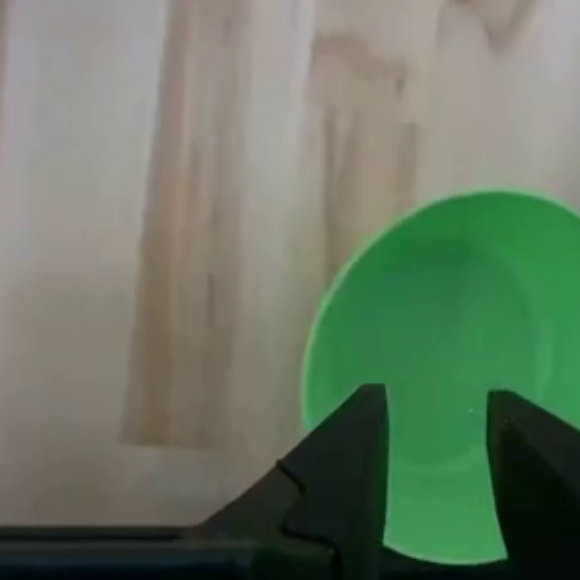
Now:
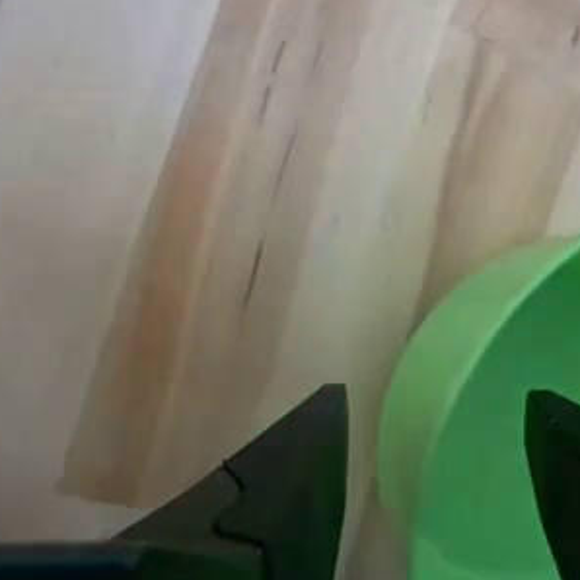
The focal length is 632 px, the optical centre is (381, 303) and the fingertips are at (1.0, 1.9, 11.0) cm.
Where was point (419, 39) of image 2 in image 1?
[285, 121]
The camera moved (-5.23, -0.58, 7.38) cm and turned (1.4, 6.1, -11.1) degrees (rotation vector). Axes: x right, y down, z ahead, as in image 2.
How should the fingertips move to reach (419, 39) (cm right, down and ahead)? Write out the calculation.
Match in image 1: (285, 121)
Lens distortion: small
With the camera's turn undone = (285, 121) rotated by (-1.4, -6.1, 11.1) degrees = (252, 112)
Disparity in x = 252 - 419 = -167 px
Pixels from centre = 252 - 381 = -129 px
Depth = (focal length * move right - pixels from centre * move ahead) / disparity = (632 * (-5.23) - (-129) * 7.38) / (-167) = (-3305.36 - (-952.02)) / (-167) = -2353.34 / (-167) = 14.1 cm
Right of the camera = (x - centre x) * depth / focal length = (419 - 381) * 14.1 / 632 = 0.8 cm
Down from the camera = (y - centre y) * depth / focal length = (39 - 303) * 14.1 / 632 = -5.9 cm
From the fingertips = (right, down, depth) - fingertips = (0.8, -5.9, 14.1) - (1.0, 1.9, 11.0) = (-0.2, -7.8, 3.1) cm
Is that point where the fingertips would close? no
